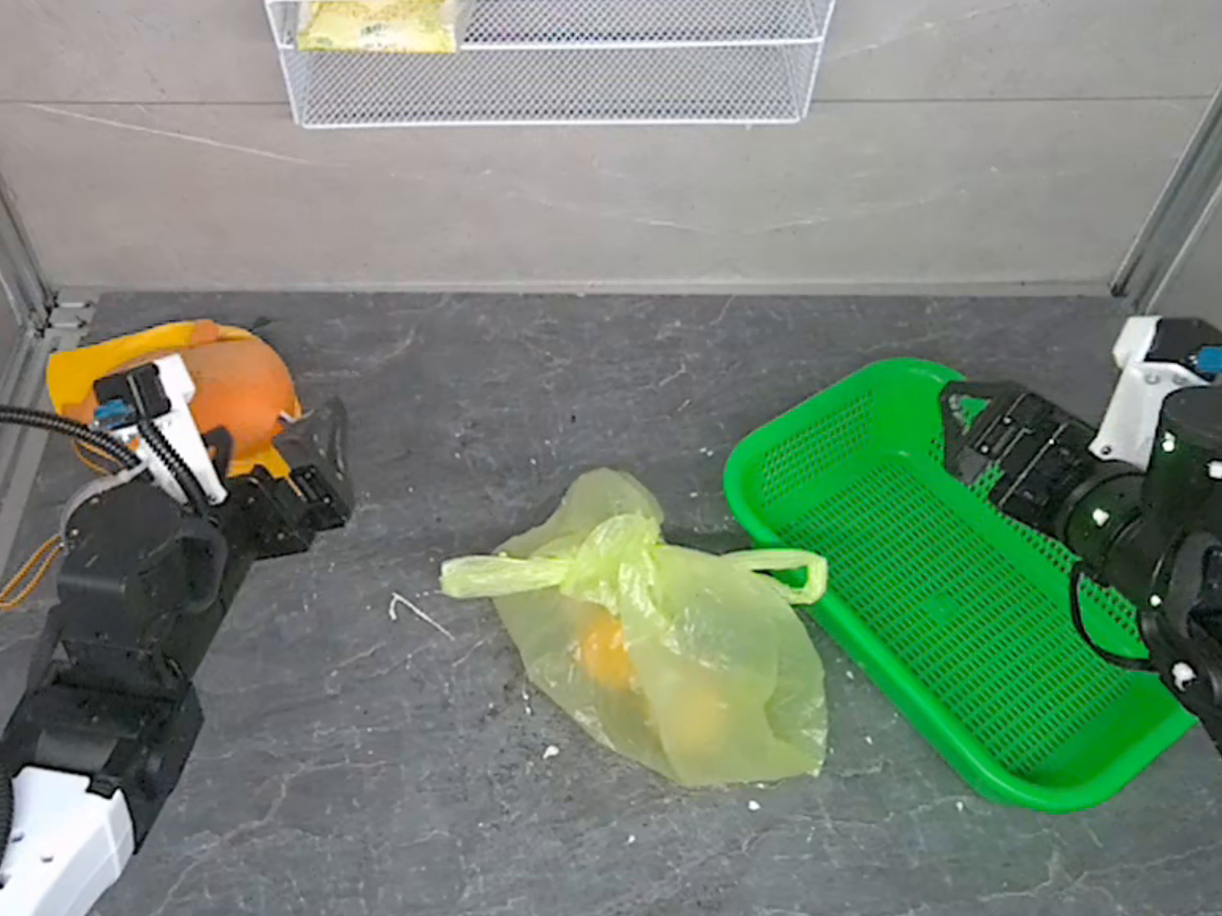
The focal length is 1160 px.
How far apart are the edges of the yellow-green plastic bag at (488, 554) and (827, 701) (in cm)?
28.5
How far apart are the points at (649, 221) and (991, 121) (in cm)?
34.1
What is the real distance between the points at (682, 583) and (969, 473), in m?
0.213
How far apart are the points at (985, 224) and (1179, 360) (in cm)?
59.6
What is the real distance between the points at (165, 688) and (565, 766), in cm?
40.2
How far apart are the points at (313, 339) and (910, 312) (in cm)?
62.7
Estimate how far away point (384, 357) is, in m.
1.178
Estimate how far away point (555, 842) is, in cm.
86.9
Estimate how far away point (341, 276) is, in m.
1.268
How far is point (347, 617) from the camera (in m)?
0.993
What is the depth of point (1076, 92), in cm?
108.3
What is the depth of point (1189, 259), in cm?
120.4
